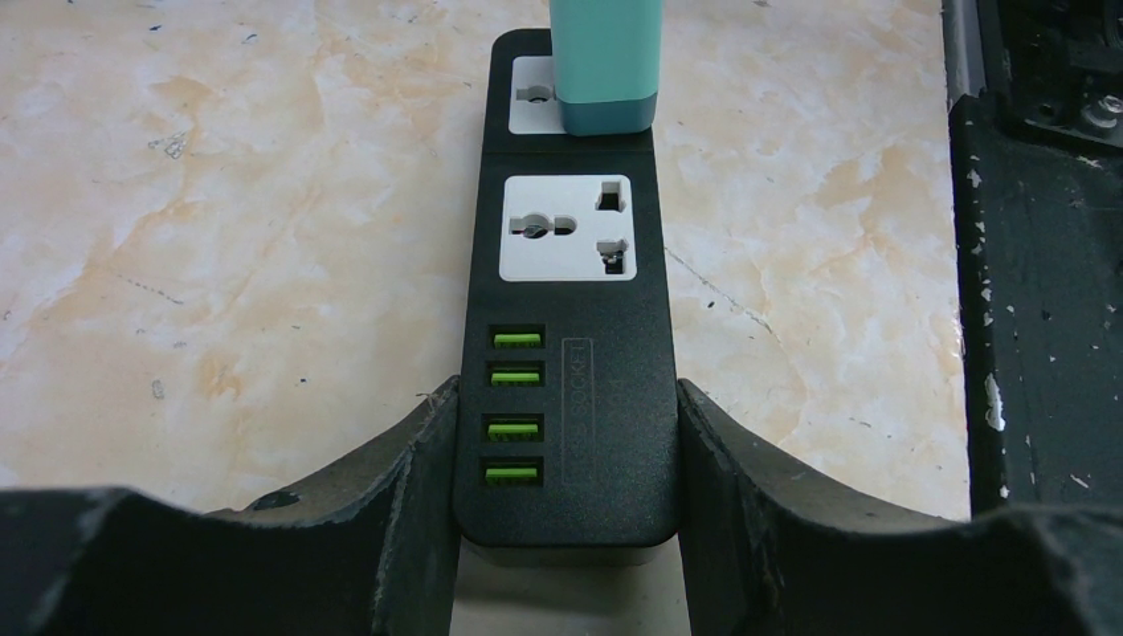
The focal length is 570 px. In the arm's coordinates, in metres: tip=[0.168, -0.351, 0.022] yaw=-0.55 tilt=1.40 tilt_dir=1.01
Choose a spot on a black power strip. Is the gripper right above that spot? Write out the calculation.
Black power strip: pixel (567, 433)
Spot straight below the gripper: (570, 392)
Offset right in the picture: about -0.002 m
Offset up in the picture: about -0.018 m
Picture right, in the arm's axes = (cos(yaw), sin(yaw)) = (cos(-0.55), sin(-0.55)) = (0.853, -0.523)
Picture up, in the arm's axes = (-sin(yaw), cos(yaw)) = (0.523, 0.853)
Move = offset right * picture right + offset up * picture up = -0.002 * (0.853, -0.523) + (-0.018) * (0.523, 0.853) = (-0.011, -0.014) m
Goal = tip + move = (0.168, -0.351) + (-0.011, -0.014) = (0.157, -0.365) m
Length of the move = sqrt((-0.011)^2 + (-0.014)^2) = 0.018 m
Lined up (within 0.02 m)? 0.018 < 0.02, so yes
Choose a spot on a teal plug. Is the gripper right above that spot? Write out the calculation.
Teal plug: pixel (601, 29)
Spot straight below the gripper: (570, 392)
Offset right in the picture: about 0.003 m
Offset up in the picture: about 0.070 m
Picture right, in the arm's axes = (cos(yaw), sin(yaw)) = (cos(-0.55), sin(-0.55)) = (0.853, -0.523)
Picture up, in the arm's axes = (-sin(yaw), cos(yaw)) = (0.523, 0.853)
Move = offset right * picture right + offset up * picture up = 0.003 * (0.853, -0.523) + 0.070 * (0.523, 0.853) = (0.039, 0.058) m
Goal = tip + move = (0.168, -0.351) + (0.039, 0.058) = (0.207, -0.293) m
Length of the move = sqrt(0.039^2 + 0.058^2) = 0.070 m
Lined up (within 0.02 m)? 0.070 >= 0.02, so no
